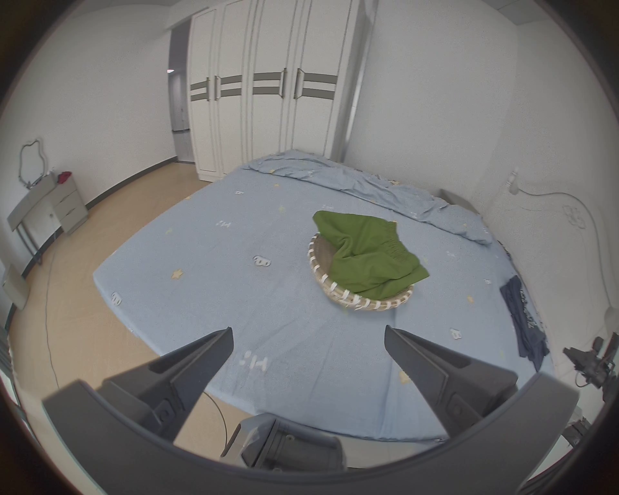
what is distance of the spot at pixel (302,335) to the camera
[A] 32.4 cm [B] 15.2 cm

[A] 32.4 cm

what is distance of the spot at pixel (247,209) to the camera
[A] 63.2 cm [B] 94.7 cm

[A] 63.2 cm

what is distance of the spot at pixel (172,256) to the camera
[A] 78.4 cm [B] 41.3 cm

[B] 41.3 cm

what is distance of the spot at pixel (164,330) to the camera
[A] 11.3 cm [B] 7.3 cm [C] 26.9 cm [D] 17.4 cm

[C] 26.9 cm

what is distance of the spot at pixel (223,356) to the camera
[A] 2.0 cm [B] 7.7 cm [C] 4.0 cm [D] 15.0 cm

[B] 7.7 cm

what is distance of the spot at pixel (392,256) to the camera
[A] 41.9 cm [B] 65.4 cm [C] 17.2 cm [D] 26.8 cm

[A] 41.9 cm

